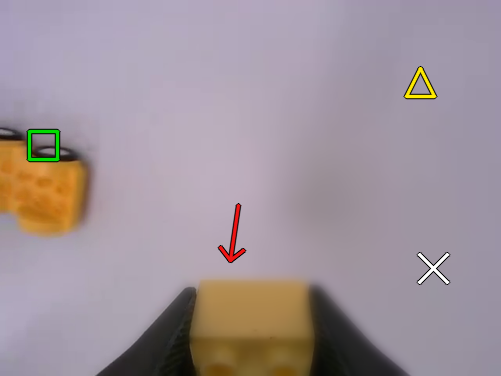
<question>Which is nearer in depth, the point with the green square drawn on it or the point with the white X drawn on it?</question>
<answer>The point with the white X drawn on it.</answer>
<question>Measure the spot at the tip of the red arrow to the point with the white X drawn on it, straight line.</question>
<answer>13.0 centimetres.</answer>
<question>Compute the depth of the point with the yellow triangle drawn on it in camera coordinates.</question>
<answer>16.7 centimetres.</answer>
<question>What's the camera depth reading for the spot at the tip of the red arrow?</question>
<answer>21.6 centimetres.</answer>
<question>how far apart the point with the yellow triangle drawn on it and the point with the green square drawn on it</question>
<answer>25.8 centimetres.</answer>
